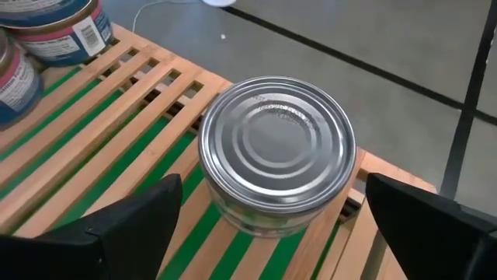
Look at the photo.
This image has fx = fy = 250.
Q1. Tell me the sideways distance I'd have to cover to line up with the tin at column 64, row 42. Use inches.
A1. Estimate: 7 in to the left.

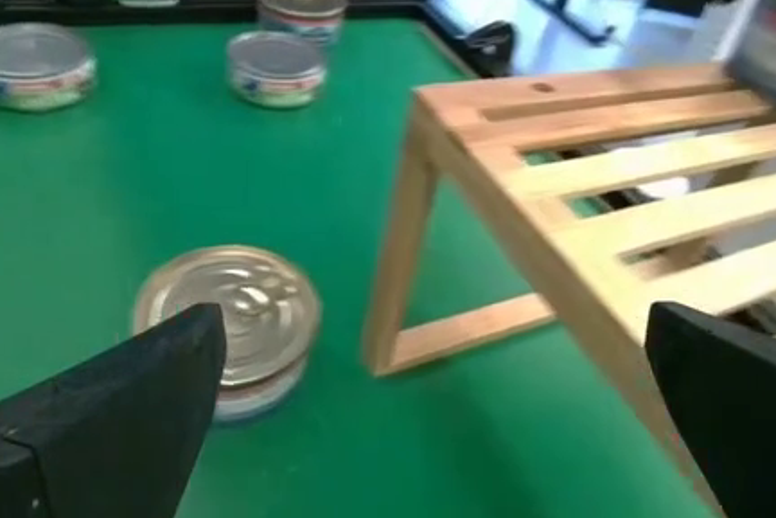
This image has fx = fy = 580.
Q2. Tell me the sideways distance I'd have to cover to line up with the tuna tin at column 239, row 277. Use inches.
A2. Estimate: 3 in to the left.

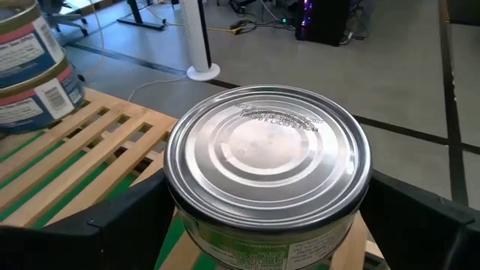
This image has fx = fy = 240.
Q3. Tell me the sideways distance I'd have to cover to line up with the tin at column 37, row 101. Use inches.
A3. Estimate: 7 in to the left.

